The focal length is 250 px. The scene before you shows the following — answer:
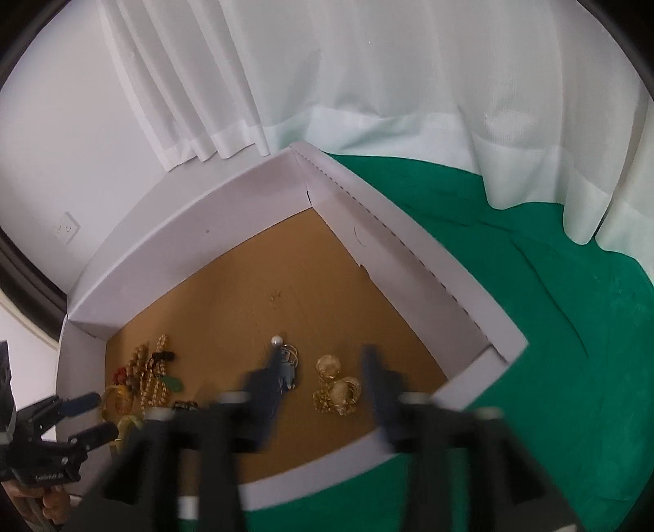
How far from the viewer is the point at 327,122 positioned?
0.399 meters

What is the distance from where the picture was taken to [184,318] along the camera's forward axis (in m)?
0.299

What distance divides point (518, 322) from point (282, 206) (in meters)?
0.320

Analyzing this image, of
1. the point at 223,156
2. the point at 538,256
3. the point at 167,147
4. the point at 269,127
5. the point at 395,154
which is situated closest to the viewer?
the point at 538,256

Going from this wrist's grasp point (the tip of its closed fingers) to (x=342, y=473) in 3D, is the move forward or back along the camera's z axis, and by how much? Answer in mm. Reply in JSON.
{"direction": "back", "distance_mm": 39}

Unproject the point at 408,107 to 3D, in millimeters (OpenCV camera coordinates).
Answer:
(129, -260, 292)

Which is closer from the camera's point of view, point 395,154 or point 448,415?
point 448,415

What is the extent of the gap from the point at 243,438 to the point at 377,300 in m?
0.199

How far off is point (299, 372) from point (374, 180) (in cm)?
29.4

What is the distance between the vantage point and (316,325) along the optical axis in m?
0.247

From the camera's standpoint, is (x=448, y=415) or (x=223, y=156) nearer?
(x=448, y=415)

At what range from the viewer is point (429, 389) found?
18.4cm

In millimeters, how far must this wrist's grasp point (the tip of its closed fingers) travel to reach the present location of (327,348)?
105

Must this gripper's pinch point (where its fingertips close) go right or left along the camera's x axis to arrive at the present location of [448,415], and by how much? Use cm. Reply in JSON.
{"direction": "right", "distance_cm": 4.1}

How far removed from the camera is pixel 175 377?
0.823 feet

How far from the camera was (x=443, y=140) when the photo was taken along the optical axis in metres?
0.308

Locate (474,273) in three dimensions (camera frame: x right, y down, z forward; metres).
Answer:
(0.161, -0.008, 0.231)

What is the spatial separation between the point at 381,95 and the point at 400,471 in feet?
1.481

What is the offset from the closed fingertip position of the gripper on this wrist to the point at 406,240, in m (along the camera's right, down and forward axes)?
(0.052, -0.062, 0.023)

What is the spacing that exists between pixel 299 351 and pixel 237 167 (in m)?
0.505

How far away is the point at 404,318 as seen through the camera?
22.4 centimetres

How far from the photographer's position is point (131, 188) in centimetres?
67.2

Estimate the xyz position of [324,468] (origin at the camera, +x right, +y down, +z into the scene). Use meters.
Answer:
(0.001, 0.087, 0.093)

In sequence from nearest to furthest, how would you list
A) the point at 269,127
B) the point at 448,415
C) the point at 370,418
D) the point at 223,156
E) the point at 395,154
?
the point at 448,415, the point at 370,418, the point at 395,154, the point at 269,127, the point at 223,156

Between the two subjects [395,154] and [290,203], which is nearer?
[290,203]

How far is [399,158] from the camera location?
37.2 cm

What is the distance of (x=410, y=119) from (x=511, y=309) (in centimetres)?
30.3
